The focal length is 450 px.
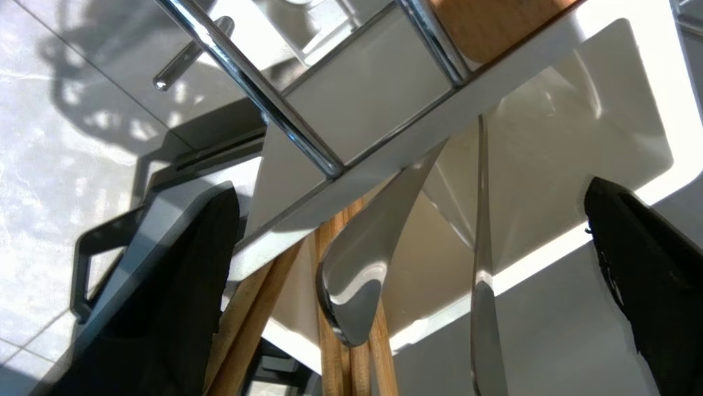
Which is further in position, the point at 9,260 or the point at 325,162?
the point at 9,260

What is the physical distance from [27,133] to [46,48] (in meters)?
0.15

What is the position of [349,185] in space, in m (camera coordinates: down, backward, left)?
(-0.004, -0.145, 0.001)

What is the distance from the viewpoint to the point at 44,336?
3.189 ft

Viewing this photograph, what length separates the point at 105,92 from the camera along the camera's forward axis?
0.73 metres

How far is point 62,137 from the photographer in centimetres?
75.8

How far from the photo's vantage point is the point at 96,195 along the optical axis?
2.668ft

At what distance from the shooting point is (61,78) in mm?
713

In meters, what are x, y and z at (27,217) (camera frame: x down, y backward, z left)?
(0.035, -0.828, 0.573)

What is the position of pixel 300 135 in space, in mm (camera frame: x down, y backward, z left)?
(-18, -136, 15)

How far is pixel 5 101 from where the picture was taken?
2.380 feet

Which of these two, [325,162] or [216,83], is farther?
[216,83]

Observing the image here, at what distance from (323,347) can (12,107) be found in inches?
30.74

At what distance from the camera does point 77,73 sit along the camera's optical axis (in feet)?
2.33

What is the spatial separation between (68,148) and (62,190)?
84 mm

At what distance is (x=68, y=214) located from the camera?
0.83 metres

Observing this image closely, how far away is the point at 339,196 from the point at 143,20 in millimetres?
660

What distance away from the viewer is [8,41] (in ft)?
2.24

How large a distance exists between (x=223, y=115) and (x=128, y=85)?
0.14 m

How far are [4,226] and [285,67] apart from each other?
58.7cm
